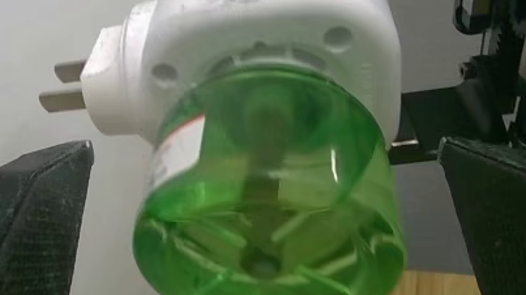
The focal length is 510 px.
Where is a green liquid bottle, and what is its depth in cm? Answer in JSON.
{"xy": [268, 222], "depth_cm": 7.7}
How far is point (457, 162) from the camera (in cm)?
9.5
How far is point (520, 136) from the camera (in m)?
0.120
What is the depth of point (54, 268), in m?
0.079
